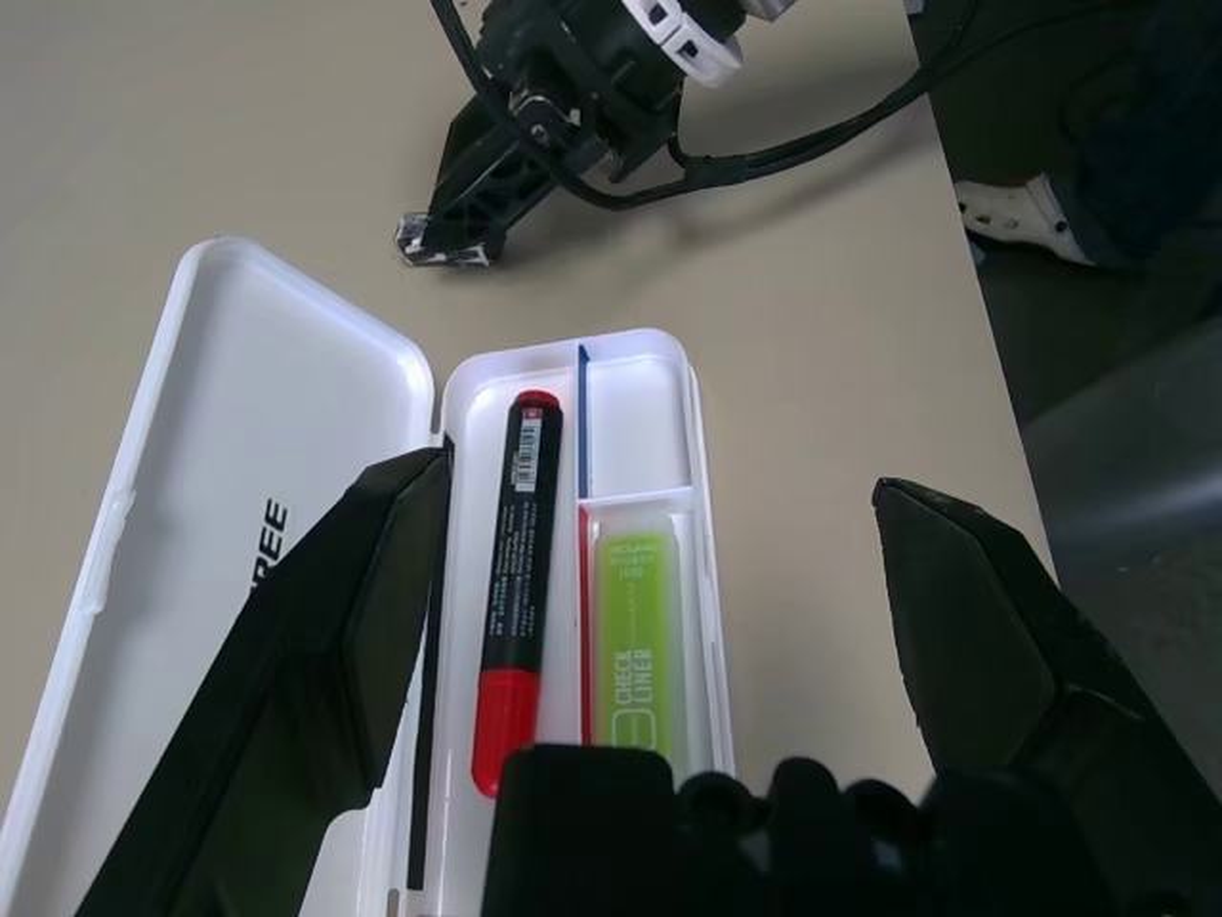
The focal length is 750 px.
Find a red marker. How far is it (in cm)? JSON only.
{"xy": [506, 574], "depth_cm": 21.8}
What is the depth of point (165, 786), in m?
0.06
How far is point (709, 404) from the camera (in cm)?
25.1
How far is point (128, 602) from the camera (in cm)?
16.3
